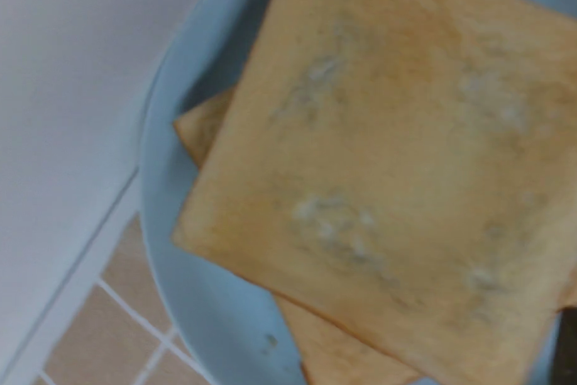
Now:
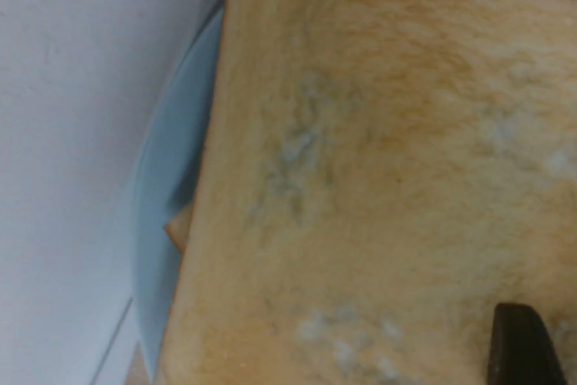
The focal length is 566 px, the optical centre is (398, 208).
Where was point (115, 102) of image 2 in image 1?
[147, 35]
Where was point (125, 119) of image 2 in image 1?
[152, 49]
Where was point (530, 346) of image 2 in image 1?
on the gripper
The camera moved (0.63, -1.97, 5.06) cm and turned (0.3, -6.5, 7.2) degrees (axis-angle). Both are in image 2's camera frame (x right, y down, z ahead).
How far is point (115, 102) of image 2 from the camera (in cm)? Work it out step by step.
Same point in image 1: (147, 35)
Lens distortion: small
With the camera's turn undone = (147, 35) rotated by (-0.3, 6.5, -7.2) degrees = (202, 73)
Disparity in x = 202 − 115 = 87 px
Pixels from centre = 202 − 398 = -196 px
Depth = (focal length × move right − pixels from centre × move ahead) / disparity = (566 × 0.63 − (-196) × 5.06) / 87 = (356.58 − (-991.76)) / 87 = 1348.34 / 87 = 15.5 cm
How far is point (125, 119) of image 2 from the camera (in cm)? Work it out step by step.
Same point in image 1: (152, 49)
Lens distortion: small
With the camera's turn undone = (152, 49) rotated by (-0.3, 6.5, -7.2) degrees = (208, 86)
Disparity in x = 208 − 125 = 83 px
Pixels from centre = 208 − 398 = -190 px
Depth = (focal length × move right − pixels from centre × move ahead) / disparity = (566 × 0.63 − (-190) × 5.06) / 83 = (356.58 − (-961.4)) / 83 = 1317.98 / 83 = 15.9 cm
